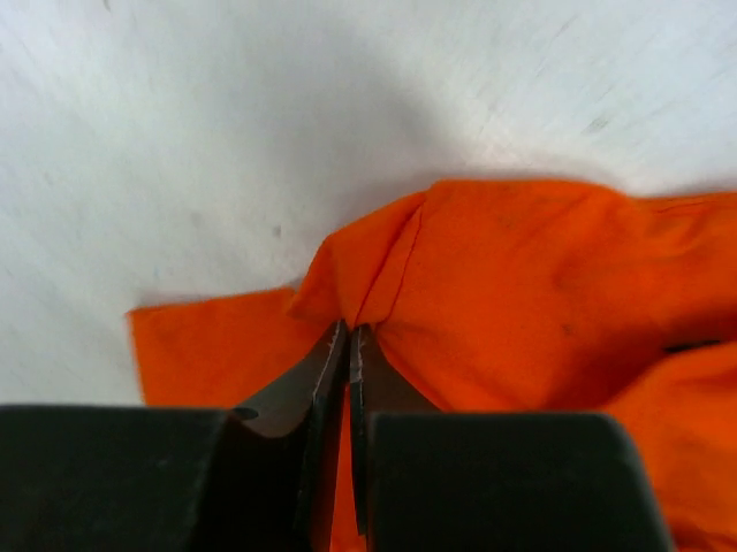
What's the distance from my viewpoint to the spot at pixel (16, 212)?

17.0 centimetres

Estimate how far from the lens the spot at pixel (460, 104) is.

15.0 centimetres

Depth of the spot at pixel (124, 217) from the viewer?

16.9 centimetres

